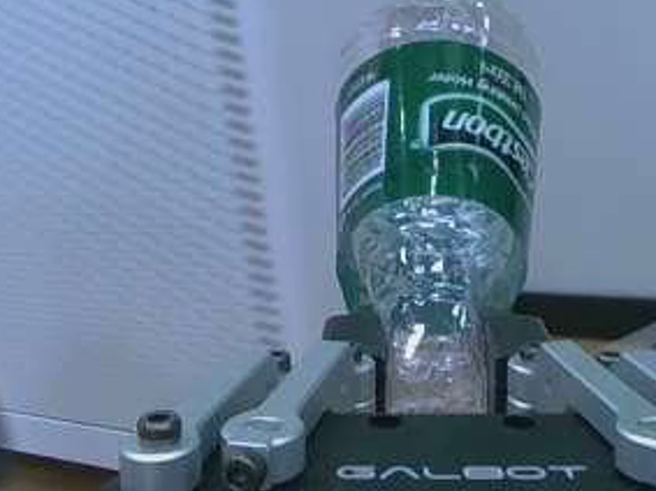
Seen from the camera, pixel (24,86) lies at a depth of 79.1 centimeters.
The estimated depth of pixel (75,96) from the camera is 76.7 centimeters.
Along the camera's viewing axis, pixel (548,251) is 113.3 centimeters out.
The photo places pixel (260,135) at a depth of 70.4 centimeters.
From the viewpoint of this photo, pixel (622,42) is 101.3 centimeters away.
